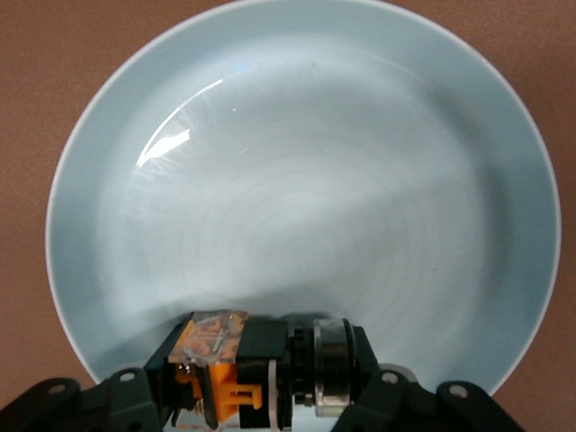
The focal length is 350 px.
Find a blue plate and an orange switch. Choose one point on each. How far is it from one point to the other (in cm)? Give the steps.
Blue plate: pixel (297, 135), depth ~ 13.2 cm
Orange switch: pixel (229, 368), depth ~ 11.7 cm
Difference across the image ~ 8.5 cm
Depth difference = 13.2 - 11.7 = 1.5 cm
Straight-line distance = sqrt(difference across the image**2 + depth difference**2) = sqrt(8.5**2 + 1.5**2) = 8.6 cm
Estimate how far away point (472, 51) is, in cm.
10.9
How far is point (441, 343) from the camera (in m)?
0.153
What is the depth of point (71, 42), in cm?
12.4
